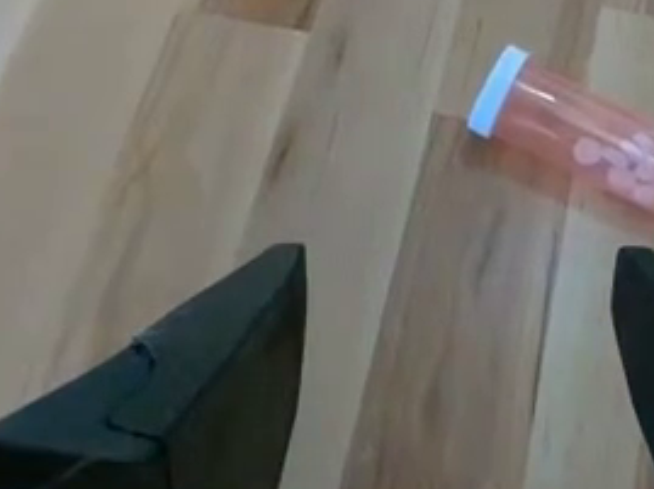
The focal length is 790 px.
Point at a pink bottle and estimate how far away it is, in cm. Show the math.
Pixel: (536, 113)
Edge pixels: (571, 173), (607, 102)
Apparent size = sqrt((607 - 571)**2 + (173 - 102)**2) = 80 px
Actual size ~ 2.3 cm
Distance = focal length * actual size / apparent size = 790 * 2.3 / 80 = 22.7 cm
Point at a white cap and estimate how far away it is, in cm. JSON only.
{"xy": [509, 64], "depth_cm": 21.3}
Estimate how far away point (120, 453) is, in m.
0.054
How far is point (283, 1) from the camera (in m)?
0.252
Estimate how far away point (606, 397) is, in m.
0.199
